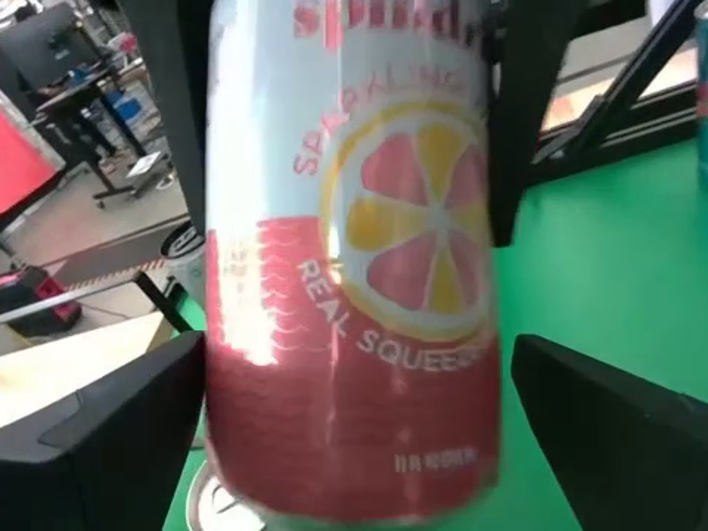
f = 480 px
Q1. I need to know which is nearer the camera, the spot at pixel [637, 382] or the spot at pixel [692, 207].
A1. The spot at pixel [637, 382].

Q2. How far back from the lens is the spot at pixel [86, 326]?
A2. 2.54 m.

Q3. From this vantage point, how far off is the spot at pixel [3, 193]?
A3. 4.44 m.

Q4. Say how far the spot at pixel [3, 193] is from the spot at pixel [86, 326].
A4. 2.93 m.

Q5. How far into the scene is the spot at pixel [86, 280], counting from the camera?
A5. 3.03 m.

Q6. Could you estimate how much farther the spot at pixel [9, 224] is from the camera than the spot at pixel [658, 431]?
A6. 4.56 m.

